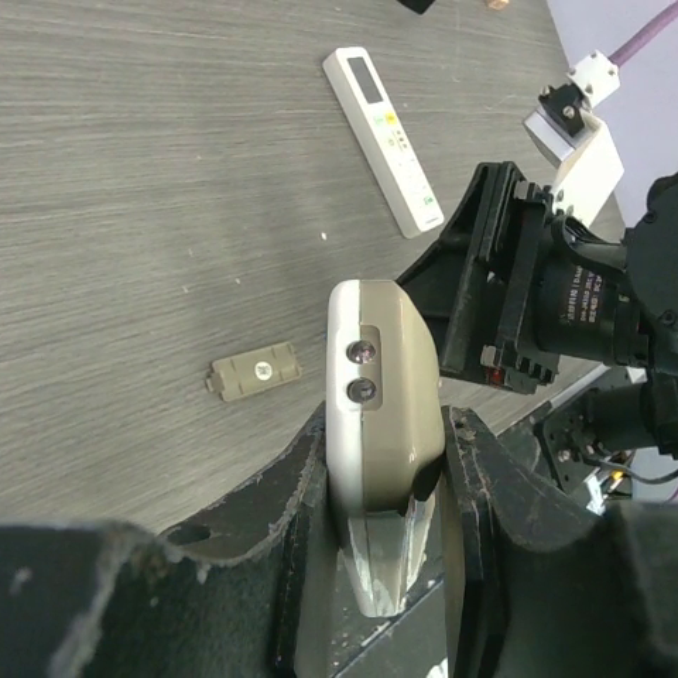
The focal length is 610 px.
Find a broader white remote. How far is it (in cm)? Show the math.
Pixel: (351, 71)
Edges: (339, 48), (426, 230)
Size in the image = √((426 − 339)² + (230 − 48)²) = 202 px
Physical size ≈ 15.0 cm
Distance = focal length × physical size ÷ size in the image = 610 × 15.0 ÷ 202 = 45.3 cm
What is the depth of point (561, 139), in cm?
31.3
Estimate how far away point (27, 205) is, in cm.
29.3
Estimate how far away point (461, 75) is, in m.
0.604
